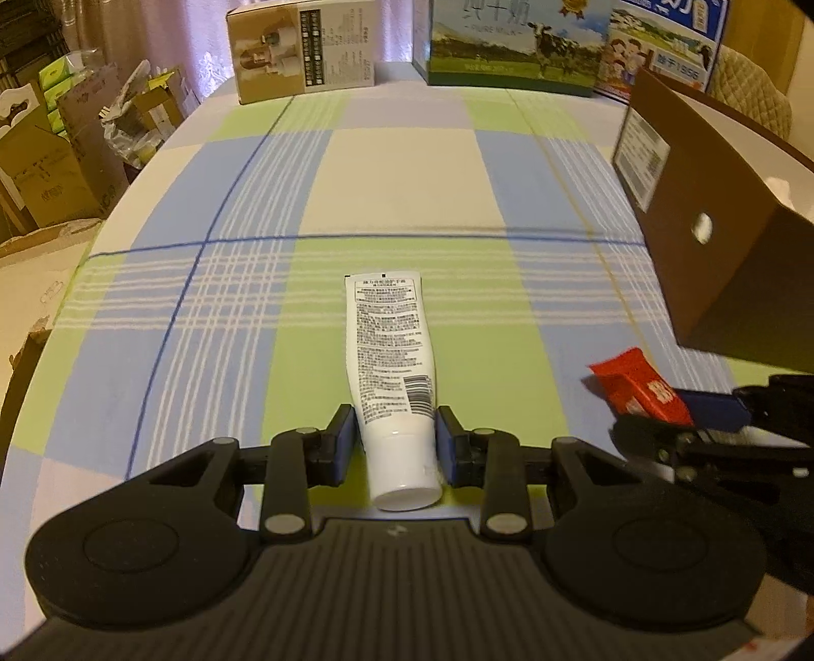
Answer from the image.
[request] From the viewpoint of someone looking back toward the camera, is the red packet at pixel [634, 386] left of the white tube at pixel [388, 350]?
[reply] yes
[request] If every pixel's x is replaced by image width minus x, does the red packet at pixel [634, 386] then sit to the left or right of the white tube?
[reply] left
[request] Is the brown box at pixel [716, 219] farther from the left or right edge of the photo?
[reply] left
